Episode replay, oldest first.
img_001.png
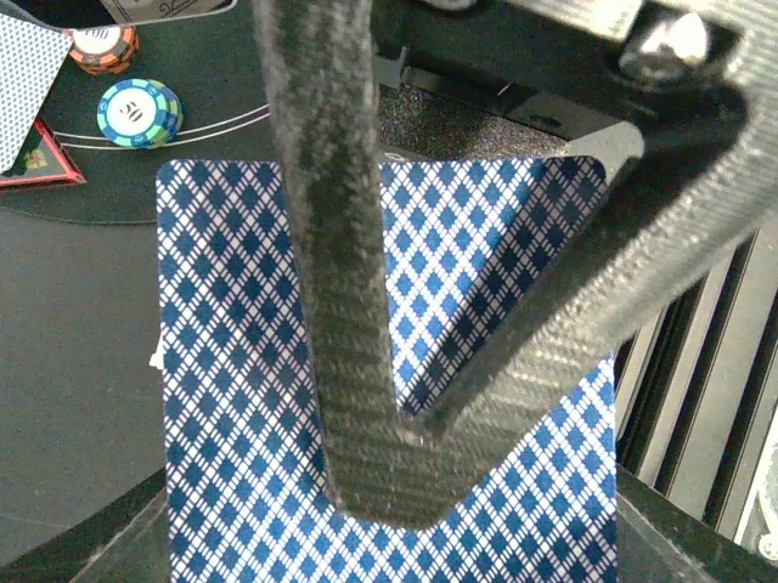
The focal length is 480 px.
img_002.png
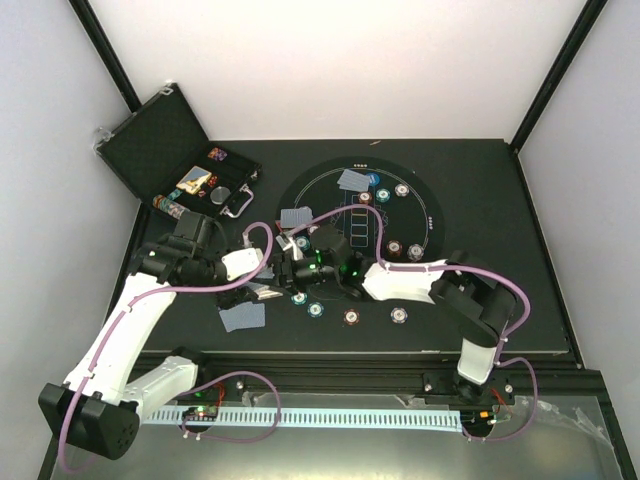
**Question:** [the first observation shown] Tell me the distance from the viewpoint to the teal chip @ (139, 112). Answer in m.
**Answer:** roughly 0.268 metres

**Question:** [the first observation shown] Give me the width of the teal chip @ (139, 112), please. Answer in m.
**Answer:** roughly 0.048 metres

